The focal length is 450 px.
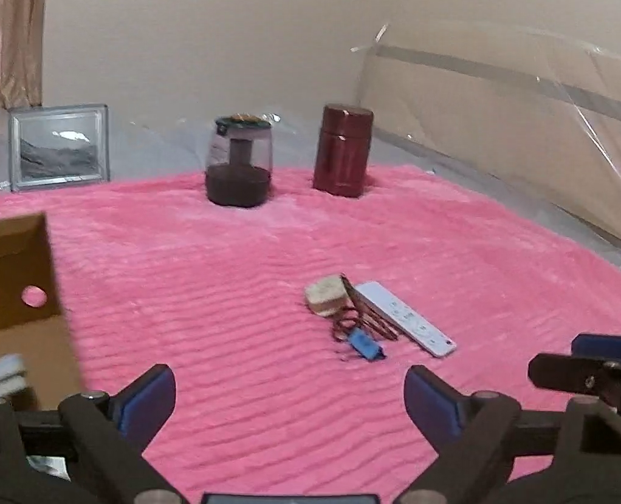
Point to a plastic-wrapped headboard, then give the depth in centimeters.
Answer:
(576, 132), 107.1 centimeters

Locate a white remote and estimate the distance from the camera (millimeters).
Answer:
[404, 317], 529 millimeters

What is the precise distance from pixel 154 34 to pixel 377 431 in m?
1.386

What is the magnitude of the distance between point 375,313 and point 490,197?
72.4 cm

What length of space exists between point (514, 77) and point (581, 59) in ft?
0.780

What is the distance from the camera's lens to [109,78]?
4.203ft

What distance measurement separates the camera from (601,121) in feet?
3.290

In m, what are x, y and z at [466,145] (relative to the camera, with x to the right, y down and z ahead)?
(0.507, -0.347, 1.394)

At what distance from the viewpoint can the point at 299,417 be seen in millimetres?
381

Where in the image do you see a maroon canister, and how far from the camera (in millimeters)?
[343,156], 919 millimeters

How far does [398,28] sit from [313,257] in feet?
4.490

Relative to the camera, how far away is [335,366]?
1.461ft

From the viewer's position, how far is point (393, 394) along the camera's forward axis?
427 mm

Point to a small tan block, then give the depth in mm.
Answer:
(325, 295), 530 mm

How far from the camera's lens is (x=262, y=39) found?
149.9 centimetres

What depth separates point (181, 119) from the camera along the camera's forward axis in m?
1.466

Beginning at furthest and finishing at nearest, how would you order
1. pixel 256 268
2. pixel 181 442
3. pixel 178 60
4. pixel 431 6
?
pixel 431 6 > pixel 178 60 > pixel 256 268 > pixel 181 442

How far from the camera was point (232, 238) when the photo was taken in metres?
0.674

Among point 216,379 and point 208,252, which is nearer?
point 216,379

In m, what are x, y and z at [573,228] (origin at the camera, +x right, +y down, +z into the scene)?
(0.670, -0.064, 1.019)

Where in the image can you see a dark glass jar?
[239,167]
